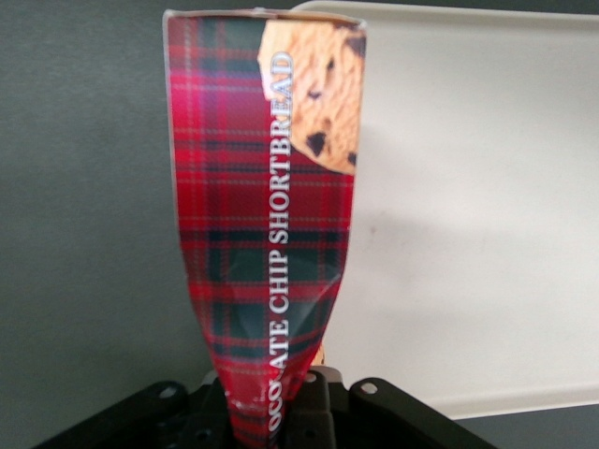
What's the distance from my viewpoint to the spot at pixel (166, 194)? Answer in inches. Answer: Its depth is about 8.0 inches.
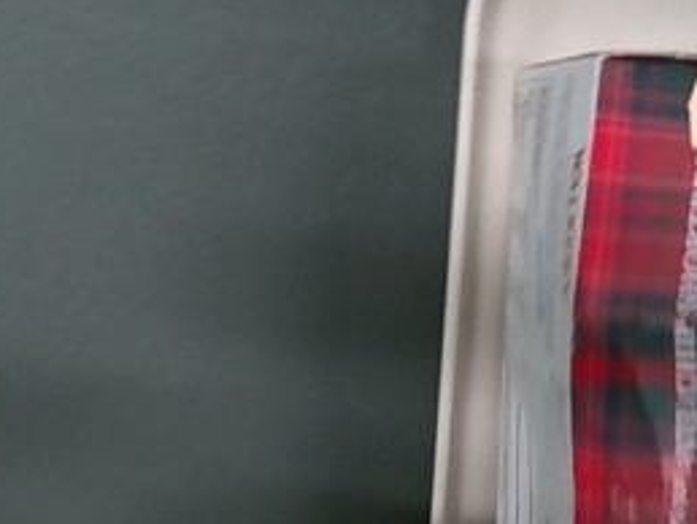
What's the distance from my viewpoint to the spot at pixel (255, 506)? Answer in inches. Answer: Its depth is about 10.2 inches.
